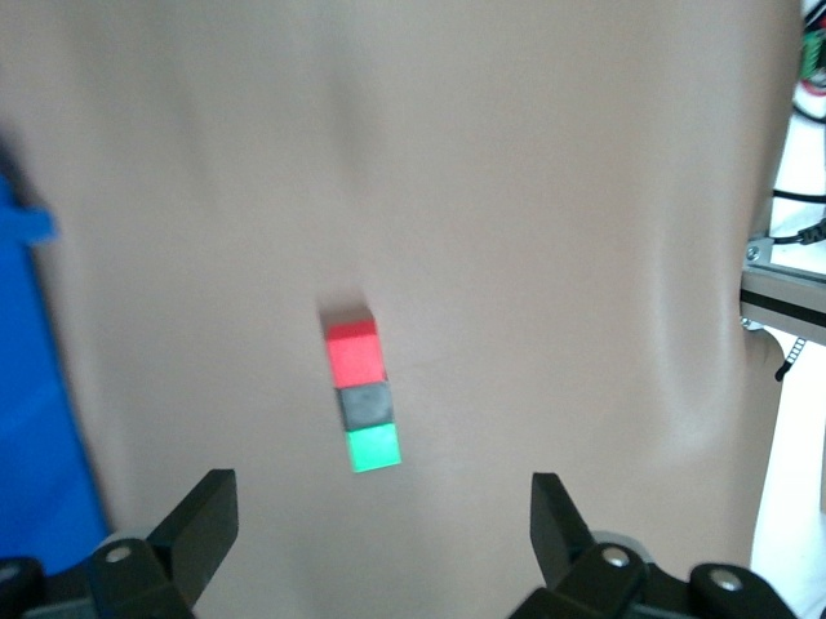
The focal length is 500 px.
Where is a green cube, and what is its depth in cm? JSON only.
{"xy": [374, 445], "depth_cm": 40.0}
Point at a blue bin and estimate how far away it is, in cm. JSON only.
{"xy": [47, 464], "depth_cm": 31.3}
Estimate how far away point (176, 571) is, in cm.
11.4
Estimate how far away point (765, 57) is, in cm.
37.1
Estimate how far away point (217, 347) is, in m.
0.37
